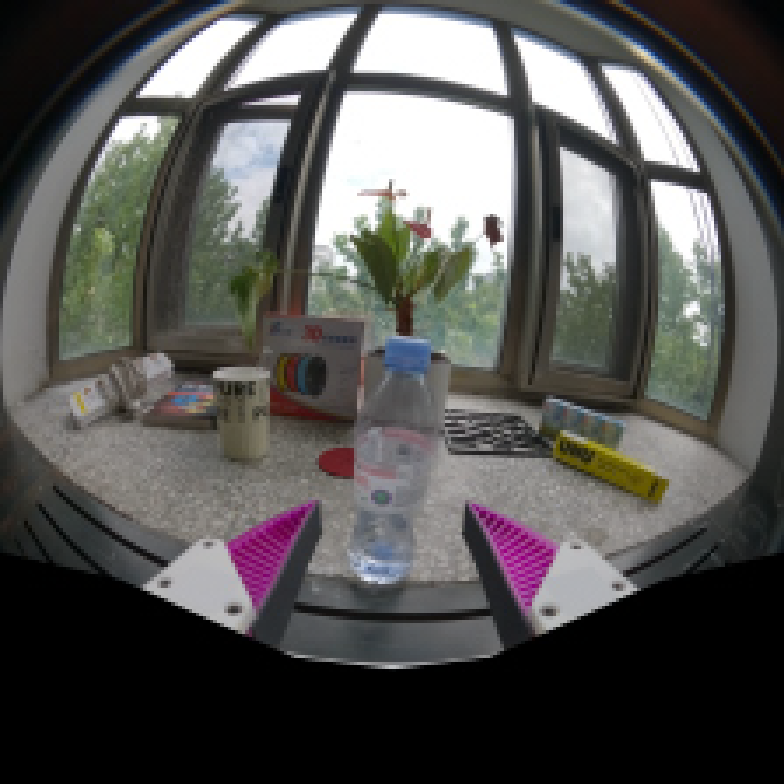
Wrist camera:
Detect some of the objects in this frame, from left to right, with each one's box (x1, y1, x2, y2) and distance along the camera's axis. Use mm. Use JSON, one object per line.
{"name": "book", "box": [140, 382, 217, 430], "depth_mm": 542}
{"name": "white mug", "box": [214, 368, 270, 462], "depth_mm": 389}
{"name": "green potted plant", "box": [231, 182, 504, 424], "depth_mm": 596}
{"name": "3D printer filament box", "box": [262, 315, 364, 420], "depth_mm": 589}
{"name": "red round coaster", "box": [318, 448, 354, 480], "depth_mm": 464}
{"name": "clear plastic water bottle", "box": [346, 336, 438, 584], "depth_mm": 201}
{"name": "black patterned trivet", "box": [444, 410, 553, 458], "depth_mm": 632}
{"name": "battery pack", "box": [539, 396, 626, 448], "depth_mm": 614}
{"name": "yellow glue box", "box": [553, 430, 668, 504], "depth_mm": 480}

